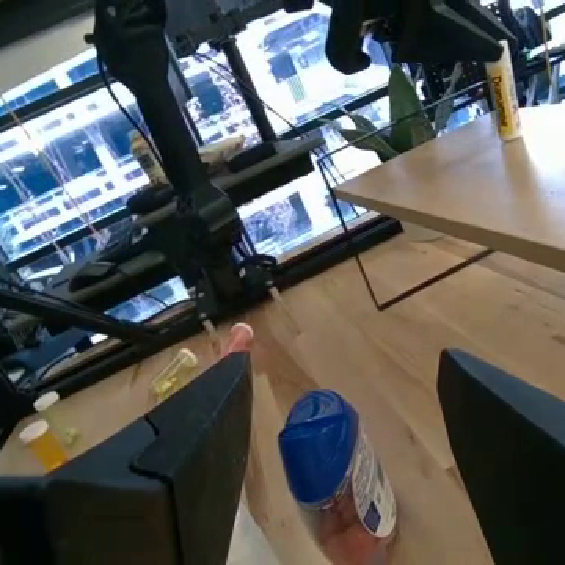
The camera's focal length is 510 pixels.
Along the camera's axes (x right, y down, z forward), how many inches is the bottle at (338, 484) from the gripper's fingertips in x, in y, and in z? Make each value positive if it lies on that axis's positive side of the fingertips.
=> [0.3, 3.3, 5.9]
